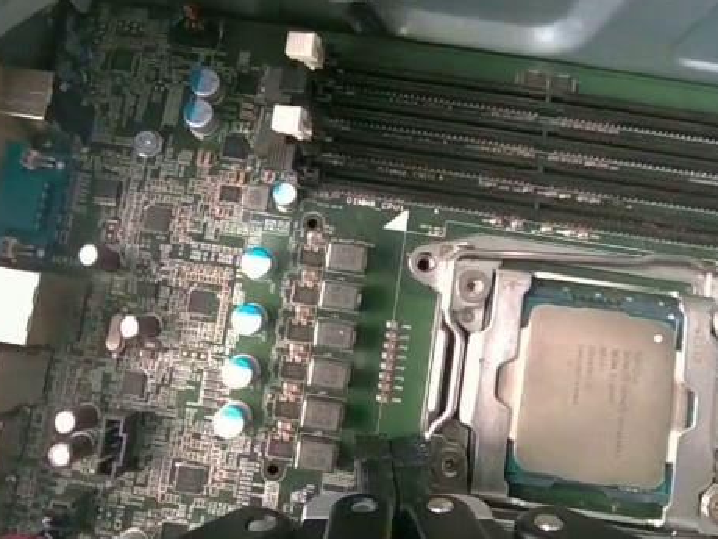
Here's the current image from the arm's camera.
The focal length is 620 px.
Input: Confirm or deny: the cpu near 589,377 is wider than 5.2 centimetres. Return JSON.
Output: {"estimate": false}
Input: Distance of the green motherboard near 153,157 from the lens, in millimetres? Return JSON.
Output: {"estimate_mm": 176}
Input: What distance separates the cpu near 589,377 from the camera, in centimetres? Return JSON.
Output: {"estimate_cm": 15.9}
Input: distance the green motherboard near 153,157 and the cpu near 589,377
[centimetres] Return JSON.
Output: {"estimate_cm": 13.3}
